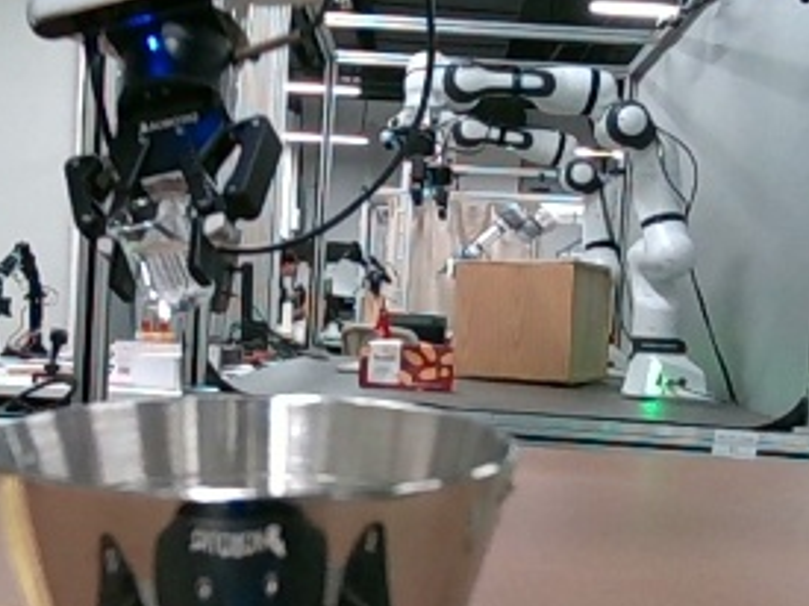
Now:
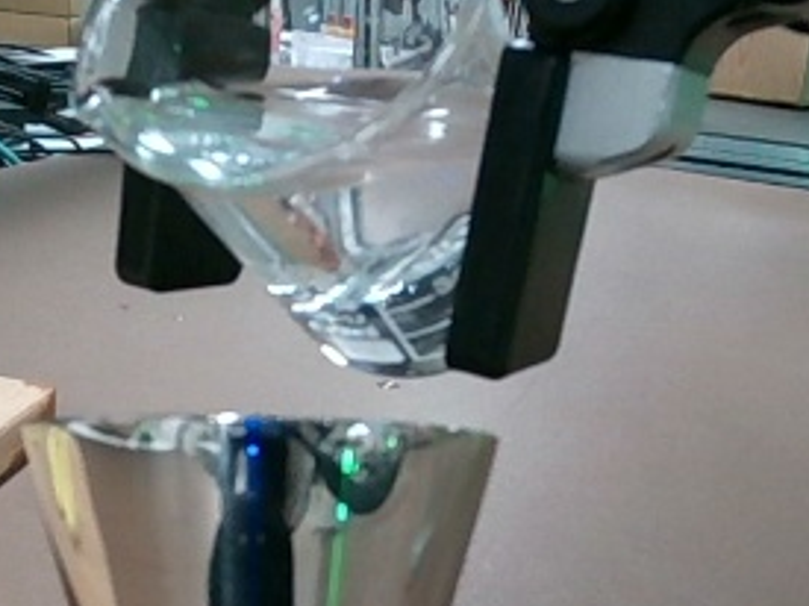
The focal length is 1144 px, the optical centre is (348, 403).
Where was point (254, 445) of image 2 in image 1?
moved
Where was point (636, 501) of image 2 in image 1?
out of view
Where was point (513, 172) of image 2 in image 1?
hidden
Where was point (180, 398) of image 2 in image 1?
out of view
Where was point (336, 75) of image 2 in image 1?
[305, 370]
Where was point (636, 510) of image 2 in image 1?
out of view
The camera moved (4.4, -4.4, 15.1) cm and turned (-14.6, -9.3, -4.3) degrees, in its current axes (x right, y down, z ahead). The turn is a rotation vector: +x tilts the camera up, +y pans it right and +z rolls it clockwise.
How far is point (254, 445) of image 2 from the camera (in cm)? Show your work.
In image 1: it moved, so can't triangulate
Estimated depth ≈ 9.8 cm
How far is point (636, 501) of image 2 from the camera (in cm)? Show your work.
In image 1: out of view, so can't triangulate
Estimated depth ≈ 39.2 cm
